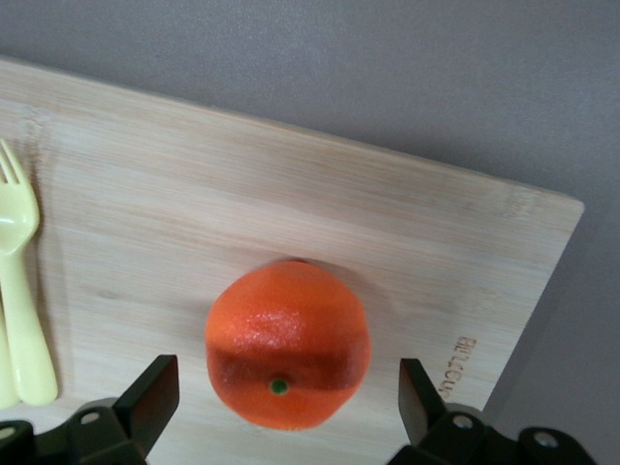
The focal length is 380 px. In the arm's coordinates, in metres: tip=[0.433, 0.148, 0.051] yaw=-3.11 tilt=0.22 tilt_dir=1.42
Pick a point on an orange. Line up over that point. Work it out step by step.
Orange: pixel (288, 343)
Where the gripper would land: (289, 378)
Gap right in the image ≈ 0.001 m
Gap up in the image ≈ 0.023 m
Image right, in the arm's axes = (cos(yaw), sin(yaw)) = (cos(-3.11), sin(-3.11)) = (-1.000, -0.032)
Image up, in the arm's axes = (-sin(yaw), cos(yaw)) = (0.032, -1.000)
Move = gap right * image right + gap up * image up = 0.001 * (-1.000, -0.032) + 0.023 * (0.032, -1.000) = (0.000, -0.023) m
Goal = tip + move = (0.433, 0.148) + (0.000, -0.023) = (0.433, 0.125) m
Distance to move = sqrt(0.000^2 + (-0.023)^2) = 0.023 m
Lined up before the move (within 0.02 m)? 0.023 >= 0.02, so no
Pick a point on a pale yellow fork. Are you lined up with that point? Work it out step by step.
Pale yellow fork: pixel (21, 291)
Where the gripper would land: (289, 378)
Gap right in the image ≈ -0.145 m
Gap up in the image ≈ 0.025 m
Image right, in the arm's axes = (cos(yaw), sin(yaw)) = (cos(-3.11), sin(-3.11)) = (-1.000, -0.032)
Image up, in the arm's axes = (-sin(yaw), cos(yaw)) = (0.032, -1.000)
Move = gap right * image right + gap up * image up = -0.145 * (-1.000, -0.032) + 0.025 * (0.032, -1.000) = (0.146, -0.020) m
Goal = tip + move = (0.433, 0.148) + (0.146, -0.020) = (0.579, 0.128) m
Distance to move = sqrt(0.146^2 + (-0.020)^2) = 0.147 m
Lined up (within 0.02 m)? 0.147 >= 0.02, so no
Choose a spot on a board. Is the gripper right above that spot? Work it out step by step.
Board: pixel (291, 184)
Where the gripper would land: (289, 378)
Gap right in the image ≈ -0.001 m
Gap up in the image ≈ 0.078 m
Image right, in the arm's axes = (cos(yaw), sin(yaw)) = (cos(-3.11), sin(-3.11)) = (-1.000, -0.032)
Image up, in the arm's axes = (-sin(yaw), cos(yaw)) = (0.032, -1.000)
Move = gap right * image right + gap up * image up = -0.001 * (-1.000, -0.032) + 0.078 * (0.032, -1.000) = (0.003, -0.078) m
Goal = tip + move = (0.433, 0.148) + (0.003, -0.078) = (0.436, 0.070) m
Distance to move = sqrt(0.003^2 + (-0.078)^2) = 0.078 m
Lined up (within 0.02 m)? 0.078 >= 0.02, so no
